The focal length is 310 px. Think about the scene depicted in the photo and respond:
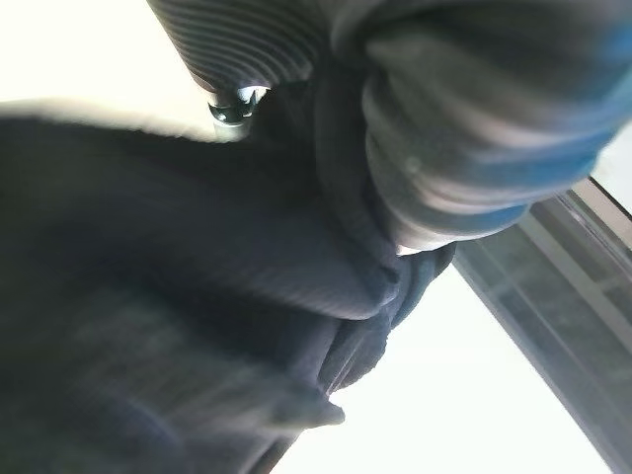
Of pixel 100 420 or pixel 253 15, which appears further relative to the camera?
pixel 253 15

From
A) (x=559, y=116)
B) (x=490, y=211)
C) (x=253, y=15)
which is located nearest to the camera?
(x=559, y=116)

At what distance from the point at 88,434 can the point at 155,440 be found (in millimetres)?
12

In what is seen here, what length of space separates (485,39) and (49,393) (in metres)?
0.094

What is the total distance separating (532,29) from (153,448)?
0.316ft

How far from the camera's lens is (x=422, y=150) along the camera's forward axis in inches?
2.50

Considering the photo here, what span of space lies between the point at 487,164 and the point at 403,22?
0.029 meters

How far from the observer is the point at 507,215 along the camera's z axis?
7.3 centimetres

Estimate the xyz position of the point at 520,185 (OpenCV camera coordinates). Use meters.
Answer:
(0.038, -0.013, 0.060)

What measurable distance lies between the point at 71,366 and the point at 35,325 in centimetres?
1.1

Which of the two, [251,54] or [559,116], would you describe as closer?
[559,116]

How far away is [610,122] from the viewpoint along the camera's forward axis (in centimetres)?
5.1

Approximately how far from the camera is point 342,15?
0.056 m

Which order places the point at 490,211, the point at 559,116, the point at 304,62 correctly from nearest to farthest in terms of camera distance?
the point at 559,116, the point at 490,211, the point at 304,62

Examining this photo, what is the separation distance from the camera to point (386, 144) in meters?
0.067

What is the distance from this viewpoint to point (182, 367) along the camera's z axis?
0.062 metres

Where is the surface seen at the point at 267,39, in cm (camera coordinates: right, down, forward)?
(-2.5, -9.4, 13.5)

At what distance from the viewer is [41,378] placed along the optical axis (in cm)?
5.6

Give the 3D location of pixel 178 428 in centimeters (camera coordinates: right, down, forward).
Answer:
(-3.0, 3.6, 6.3)

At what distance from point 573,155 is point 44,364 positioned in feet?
0.338

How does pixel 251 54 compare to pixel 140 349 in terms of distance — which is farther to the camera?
pixel 251 54

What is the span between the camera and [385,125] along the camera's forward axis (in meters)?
0.065

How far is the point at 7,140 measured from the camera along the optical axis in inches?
3.46
